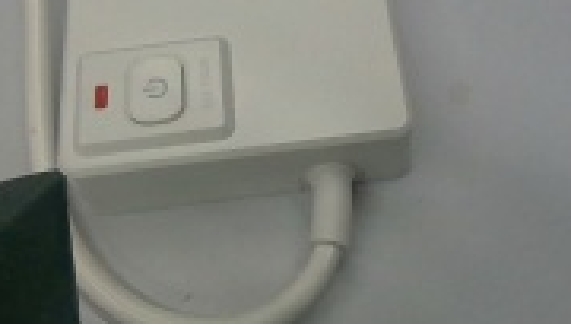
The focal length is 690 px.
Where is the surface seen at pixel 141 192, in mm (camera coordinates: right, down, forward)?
(-36, 8, 177)

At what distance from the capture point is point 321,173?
17.2 cm

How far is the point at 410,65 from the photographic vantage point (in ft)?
0.654

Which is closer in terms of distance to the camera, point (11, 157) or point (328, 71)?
point (328, 71)

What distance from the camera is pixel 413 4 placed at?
0.208 metres

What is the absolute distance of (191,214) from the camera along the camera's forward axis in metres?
0.186

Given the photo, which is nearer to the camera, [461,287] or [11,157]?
[461,287]

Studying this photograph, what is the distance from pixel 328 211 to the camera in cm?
17.0

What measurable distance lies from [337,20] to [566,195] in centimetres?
7.6

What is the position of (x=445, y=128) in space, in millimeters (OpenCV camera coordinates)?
(45, -9, 189)

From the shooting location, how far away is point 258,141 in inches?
6.49

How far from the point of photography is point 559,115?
0.615ft

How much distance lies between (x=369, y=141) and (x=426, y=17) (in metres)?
0.061

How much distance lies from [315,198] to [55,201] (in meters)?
0.093

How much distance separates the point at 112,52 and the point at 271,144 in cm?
5.0

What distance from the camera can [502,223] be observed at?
176 millimetres

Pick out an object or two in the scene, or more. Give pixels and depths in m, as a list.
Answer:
- power button [153,90]: 0.171 m
